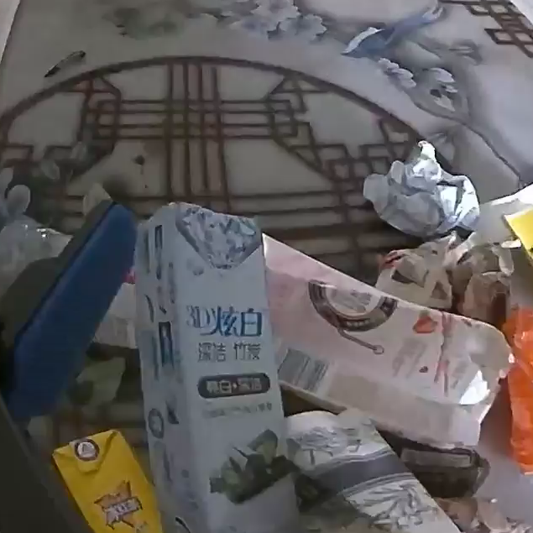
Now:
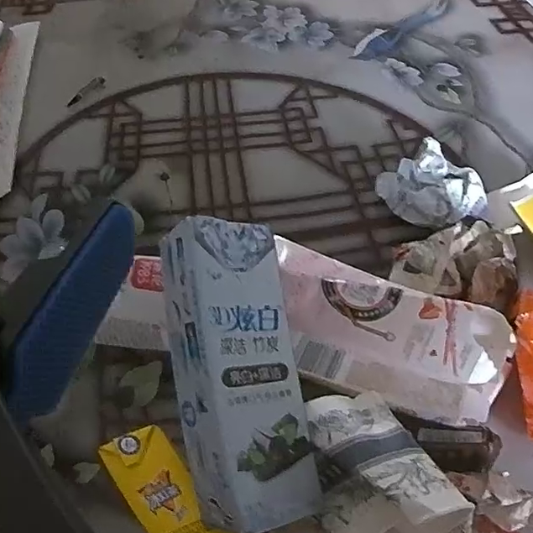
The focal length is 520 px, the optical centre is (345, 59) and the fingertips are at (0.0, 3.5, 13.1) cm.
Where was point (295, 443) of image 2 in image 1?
[274, 462]
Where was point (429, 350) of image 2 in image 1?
[420, 366]
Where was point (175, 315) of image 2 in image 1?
[148, 311]
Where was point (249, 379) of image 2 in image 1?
[228, 389]
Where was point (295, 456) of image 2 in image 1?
[272, 476]
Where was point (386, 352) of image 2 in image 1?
[373, 366]
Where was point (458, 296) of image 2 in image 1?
[452, 310]
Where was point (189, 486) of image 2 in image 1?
[151, 500]
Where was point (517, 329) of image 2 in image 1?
[516, 349]
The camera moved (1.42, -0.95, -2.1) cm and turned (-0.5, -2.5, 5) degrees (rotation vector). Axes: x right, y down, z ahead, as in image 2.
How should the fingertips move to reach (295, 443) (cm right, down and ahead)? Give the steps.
Same point in image 1: (274, 462)
Lens distortion: too large to triangulate
Estimated depth ≈ 17.6 cm
Right of the camera ≈ -2.1 cm
Down from the camera ≈ 16.4 cm
From the fingertips = (right, down, depth) - fingertips = (-2.1, 16.4, 17.6) - (0.0, 3.5, 13.1) = (-2.1, 12.9, 4.5) cm
Would closing now pinch that exact spot? no
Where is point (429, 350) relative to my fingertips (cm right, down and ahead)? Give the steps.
Same point in image 1: (420, 366)
Lens distortion: too large to triangulate
Estimated depth ≈ 22.8 cm
Right of the camera ≈ 4.2 cm
Down from the camera ≈ 14.6 cm
From the fingertips = (right, down, depth) - fingertips = (4.2, 14.6, 22.8) - (0.0, 3.5, 13.1) = (4.2, 11.1, 9.7) cm
Would closing now pinch that exact spot? no
